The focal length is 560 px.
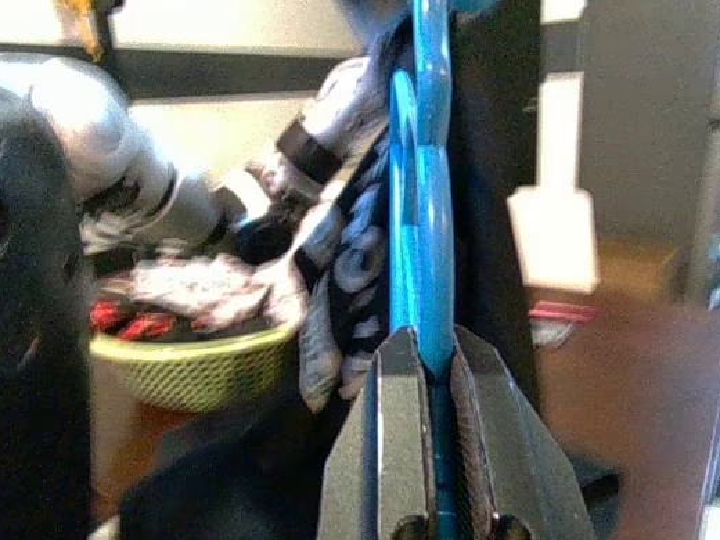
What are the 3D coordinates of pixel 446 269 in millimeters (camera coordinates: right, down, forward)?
(14, 0, 94)

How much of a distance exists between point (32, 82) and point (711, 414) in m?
0.603

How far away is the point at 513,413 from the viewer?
0.077 m

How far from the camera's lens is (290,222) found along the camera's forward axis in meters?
0.470

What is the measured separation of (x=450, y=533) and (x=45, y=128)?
26.0 cm

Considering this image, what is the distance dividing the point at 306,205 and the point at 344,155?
53mm

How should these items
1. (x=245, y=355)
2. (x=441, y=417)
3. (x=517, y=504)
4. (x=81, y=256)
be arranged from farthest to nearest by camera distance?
(x=245, y=355) > (x=81, y=256) > (x=441, y=417) > (x=517, y=504)

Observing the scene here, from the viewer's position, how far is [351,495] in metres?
0.070

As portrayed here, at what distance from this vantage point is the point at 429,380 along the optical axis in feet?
0.303

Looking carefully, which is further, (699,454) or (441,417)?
(699,454)

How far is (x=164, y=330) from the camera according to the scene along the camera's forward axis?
612 millimetres

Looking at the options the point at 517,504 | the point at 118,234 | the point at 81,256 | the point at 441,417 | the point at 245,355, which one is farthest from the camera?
the point at 245,355

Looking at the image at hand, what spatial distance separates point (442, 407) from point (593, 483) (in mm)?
382

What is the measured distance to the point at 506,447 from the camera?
0.072m

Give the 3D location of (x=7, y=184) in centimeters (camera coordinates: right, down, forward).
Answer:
(-13.5, -3.3, 22.0)

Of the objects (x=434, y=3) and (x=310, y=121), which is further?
(x=310, y=121)

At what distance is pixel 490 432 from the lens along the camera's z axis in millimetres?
74

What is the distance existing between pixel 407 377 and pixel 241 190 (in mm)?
385

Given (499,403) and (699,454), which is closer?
(499,403)

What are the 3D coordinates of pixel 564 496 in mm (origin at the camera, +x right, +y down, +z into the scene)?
(25, 28, 68)

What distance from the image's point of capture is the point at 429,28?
0.319 ft

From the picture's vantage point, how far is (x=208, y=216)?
41.5 centimetres
